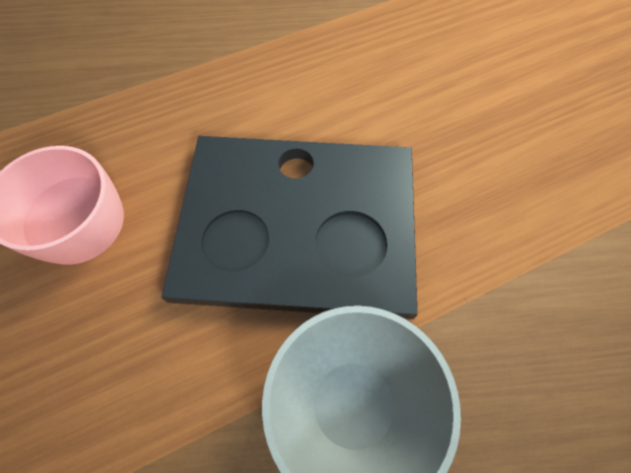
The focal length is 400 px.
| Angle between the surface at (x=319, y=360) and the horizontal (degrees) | 48° |
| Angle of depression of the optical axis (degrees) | 66° |
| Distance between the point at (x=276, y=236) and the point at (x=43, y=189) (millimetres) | 159 mm |
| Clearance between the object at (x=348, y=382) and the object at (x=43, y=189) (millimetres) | 130 mm |
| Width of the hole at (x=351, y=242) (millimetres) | 44 mm |
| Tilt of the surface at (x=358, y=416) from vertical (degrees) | 90° |
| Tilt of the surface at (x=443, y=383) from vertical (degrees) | 8° |
